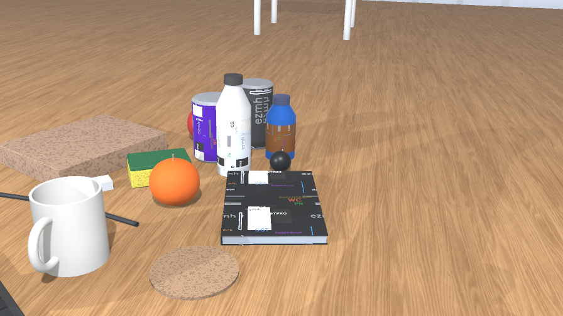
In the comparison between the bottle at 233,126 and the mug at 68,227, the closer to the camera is the mug.
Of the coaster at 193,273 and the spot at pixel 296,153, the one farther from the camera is the spot at pixel 296,153.
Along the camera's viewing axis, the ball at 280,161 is 83.8 cm out.
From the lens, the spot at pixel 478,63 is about 174.5 cm away.
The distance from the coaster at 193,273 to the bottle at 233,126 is 28.4 cm.
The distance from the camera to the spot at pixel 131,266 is 59.9 cm.
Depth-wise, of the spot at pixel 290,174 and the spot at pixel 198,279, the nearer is the spot at pixel 198,279.
